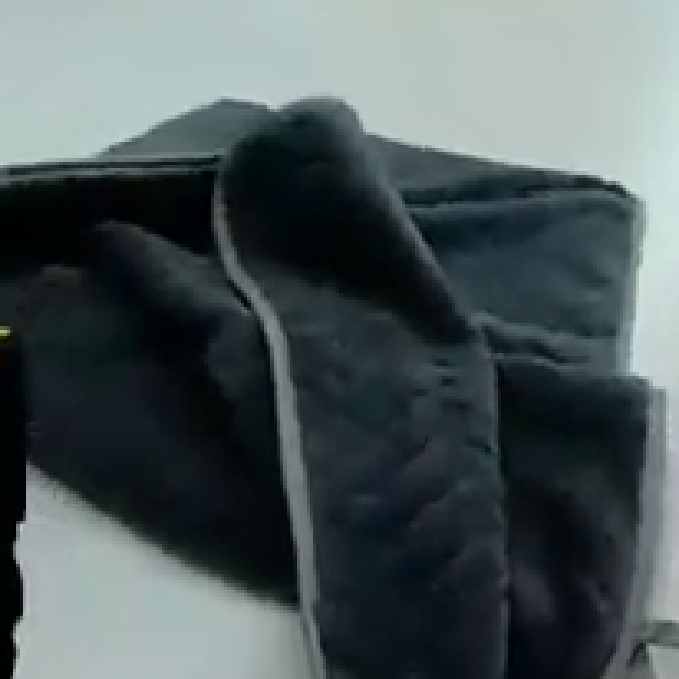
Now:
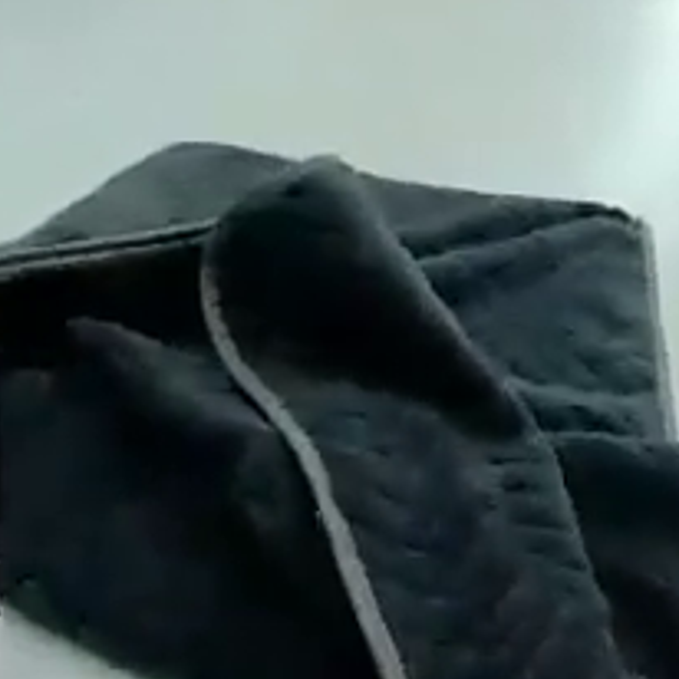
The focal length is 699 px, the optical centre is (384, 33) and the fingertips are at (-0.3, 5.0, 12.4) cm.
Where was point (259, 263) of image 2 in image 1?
[259, 181]
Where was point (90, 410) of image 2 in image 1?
[106, 295]
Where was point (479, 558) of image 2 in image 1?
[400, 429]
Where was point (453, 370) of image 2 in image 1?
[414, 285]
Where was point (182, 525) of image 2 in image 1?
[168, 380]
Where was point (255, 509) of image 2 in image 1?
[224, 372]
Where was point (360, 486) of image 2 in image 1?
[315, 361]
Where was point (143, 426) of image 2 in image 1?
[147, 308]
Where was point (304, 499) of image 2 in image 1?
[265, 367]
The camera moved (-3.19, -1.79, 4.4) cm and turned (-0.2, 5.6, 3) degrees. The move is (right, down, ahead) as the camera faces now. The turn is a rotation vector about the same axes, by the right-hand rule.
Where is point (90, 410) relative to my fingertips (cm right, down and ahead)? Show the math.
In image 1: (106, 295)
Lens distortion: too large to triangulate
Depth by eye ≈ 20.8 cm
Right of the camera ≈ -10.5 cm
Down from the camera ≈ 13.5 cm
From the fingertips = (right, down, depth) − fingertips = (-10.5, 13.5, 20.8) − (-0.3, 5.0, 12.4) = (-10.2, 8.5, 8.4) cm
Between the fingers? no
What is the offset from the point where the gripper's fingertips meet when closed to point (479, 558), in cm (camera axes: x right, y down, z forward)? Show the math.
In image 1: (400, 429)
Lens distortion: too large to triangulate
Depth by eye ≈ 14.3 cm
Right of the camera ≈ 2.5 cm
Down from the camera ≈ 13.7 cm
From the fingertips = (right, down, depth) − fingertips = (2.5, 13.7, 14.3) − (-0.3, 5.0, 12.4) = (2.8, 8.7, 1.9) cm
Between the fingers? no
